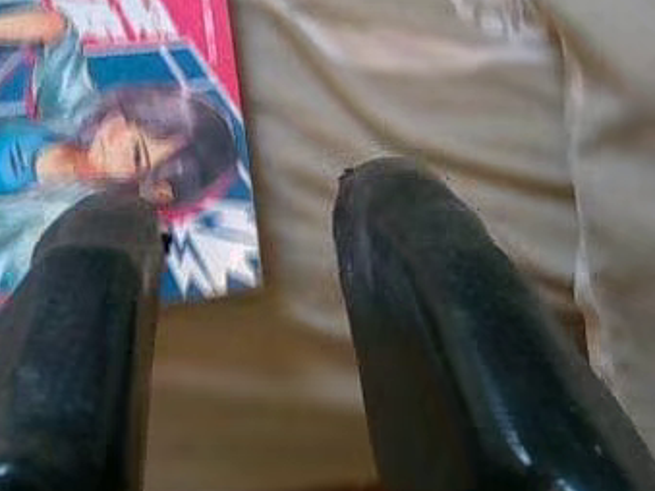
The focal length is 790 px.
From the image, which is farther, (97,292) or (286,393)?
(286,393)

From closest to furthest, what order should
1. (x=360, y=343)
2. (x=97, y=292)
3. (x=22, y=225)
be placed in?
(x=97, y=292), (x=360, y=343), (x=22, y=225)

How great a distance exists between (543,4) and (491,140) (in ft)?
0.173

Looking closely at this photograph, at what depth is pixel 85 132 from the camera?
0.899 feet

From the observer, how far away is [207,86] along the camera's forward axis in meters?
0.284

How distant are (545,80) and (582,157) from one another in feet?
0.126

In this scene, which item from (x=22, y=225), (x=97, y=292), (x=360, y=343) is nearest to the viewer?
(x=97, y=292)

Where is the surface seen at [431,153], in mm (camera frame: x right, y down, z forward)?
(38, -34, 297)

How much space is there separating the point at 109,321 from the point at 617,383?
248 mm

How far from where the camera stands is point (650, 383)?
0.267 m

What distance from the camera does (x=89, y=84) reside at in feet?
0.914

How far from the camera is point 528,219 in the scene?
0.294 metres

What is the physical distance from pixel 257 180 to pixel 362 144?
0.138ft

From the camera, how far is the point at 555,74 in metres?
0.296

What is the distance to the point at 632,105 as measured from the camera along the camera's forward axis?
26.2 centimetres

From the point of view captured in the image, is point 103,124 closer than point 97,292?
No

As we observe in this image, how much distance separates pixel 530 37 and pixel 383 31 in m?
0.055

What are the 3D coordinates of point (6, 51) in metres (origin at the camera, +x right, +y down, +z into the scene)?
(-0.122, -0.073, 0.276)

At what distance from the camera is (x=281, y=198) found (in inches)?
11.33

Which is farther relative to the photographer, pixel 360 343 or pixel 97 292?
pixel 360 343

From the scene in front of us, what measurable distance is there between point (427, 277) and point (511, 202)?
0.764 ft

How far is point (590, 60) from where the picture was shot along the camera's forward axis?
27.4cm

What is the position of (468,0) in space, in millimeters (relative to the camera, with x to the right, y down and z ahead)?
(54, -96, 308)
